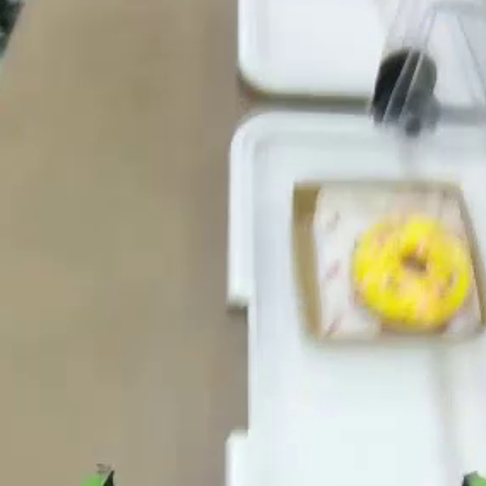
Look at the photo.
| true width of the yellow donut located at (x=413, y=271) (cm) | 9.2 |
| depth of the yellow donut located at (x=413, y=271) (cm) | 46.0 |
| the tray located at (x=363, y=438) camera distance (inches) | 16.9 |
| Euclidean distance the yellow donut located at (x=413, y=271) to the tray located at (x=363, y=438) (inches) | 5.2 |
